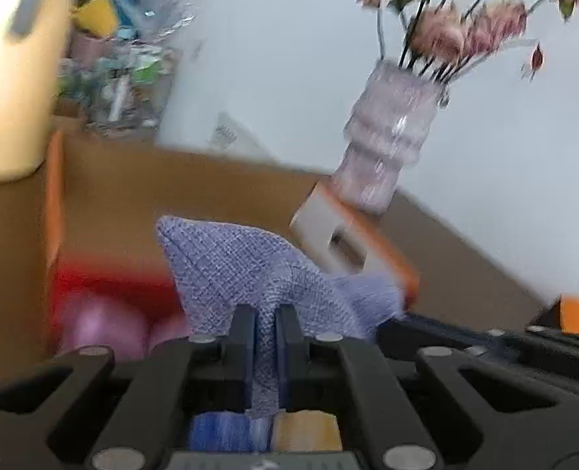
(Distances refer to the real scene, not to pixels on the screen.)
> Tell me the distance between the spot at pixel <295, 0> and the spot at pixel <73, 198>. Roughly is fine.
47 inches.
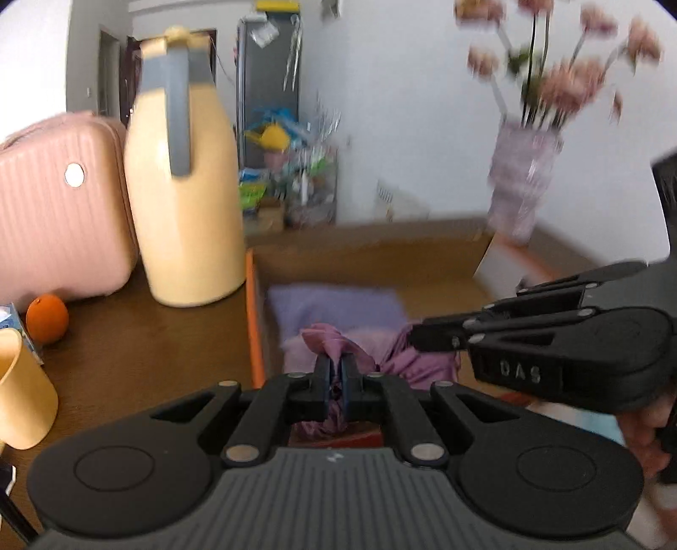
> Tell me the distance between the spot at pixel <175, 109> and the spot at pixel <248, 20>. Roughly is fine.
112 inches.
